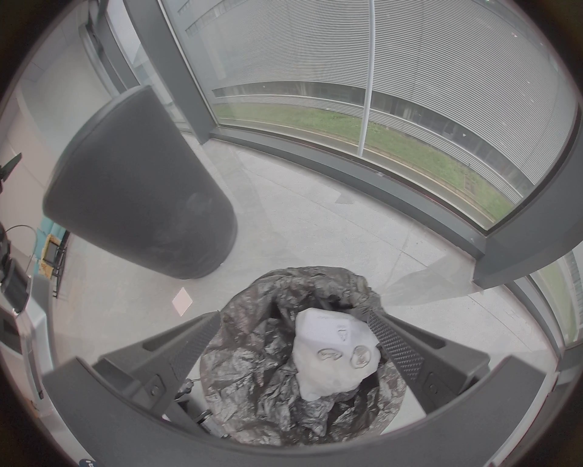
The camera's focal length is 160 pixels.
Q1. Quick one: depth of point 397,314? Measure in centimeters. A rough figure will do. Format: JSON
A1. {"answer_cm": 32}

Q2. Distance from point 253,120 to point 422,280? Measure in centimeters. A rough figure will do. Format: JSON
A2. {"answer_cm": 90}

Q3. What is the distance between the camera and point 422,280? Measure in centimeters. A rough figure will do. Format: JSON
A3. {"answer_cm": 34}

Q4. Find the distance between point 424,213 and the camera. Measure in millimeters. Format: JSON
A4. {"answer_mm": 370}

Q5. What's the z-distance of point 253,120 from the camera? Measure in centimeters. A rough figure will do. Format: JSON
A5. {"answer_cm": 65}

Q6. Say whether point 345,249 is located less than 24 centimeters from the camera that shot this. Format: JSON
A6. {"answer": false}

